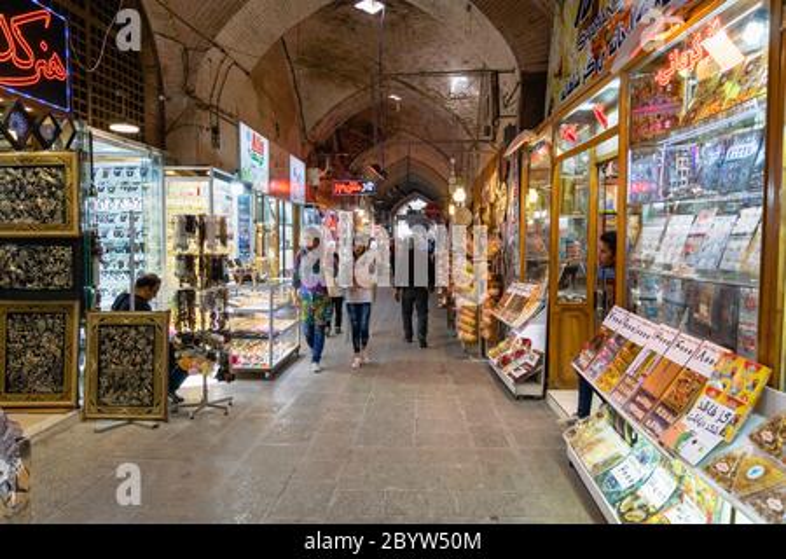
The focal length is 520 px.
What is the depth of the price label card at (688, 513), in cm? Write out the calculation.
Edge pixels: (665, 514), (705, 514)
True size ≈ 17.3 cm
Size in pixels = 705 - 665 = 40 px
Depth = focal length * true size / size in pixels = 520 * 17.3 / 40 = 224.9 cm
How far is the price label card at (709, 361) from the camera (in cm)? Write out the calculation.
Edge pixels: (717, 344), (695, 373)
True size ≈ 16.1 cm
Size in pixels = sqrt((717 - 695)^2 + (373 - 344)^2) = 36 px
Depth = focal length * true size / size in pixels = 520 * 16.1 / 36 = 232.6 cm
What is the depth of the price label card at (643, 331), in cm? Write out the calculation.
Edge pixels: (647, 319), (634, 344)
True size ≈ 15.8 cm
Size in pixels = sqrt((647 - 634)^2 + (344 - 319)^2) = 28 px
Depth = focal length * true size / size in pixels = 520 * 15.8 / 28 = 293.4 cm
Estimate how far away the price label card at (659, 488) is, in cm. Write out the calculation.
Edge pixels: (671, 473), (646, 504)
True size ≈ 18.6 cm
Size in pixels = sqrt((671 - 646)^2 + (504 - 473)^2) = 40 px
Depth = focal length * true size / size in pixels = 520 * 18.6 / 40 = 241.8 cm
